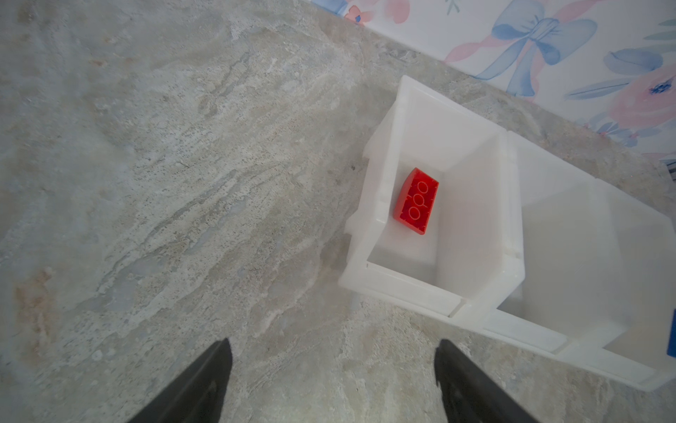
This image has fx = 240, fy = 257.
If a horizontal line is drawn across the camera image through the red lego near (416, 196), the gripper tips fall below it.
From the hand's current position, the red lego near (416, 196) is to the right.
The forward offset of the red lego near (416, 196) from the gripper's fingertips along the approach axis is 17.5 cm.
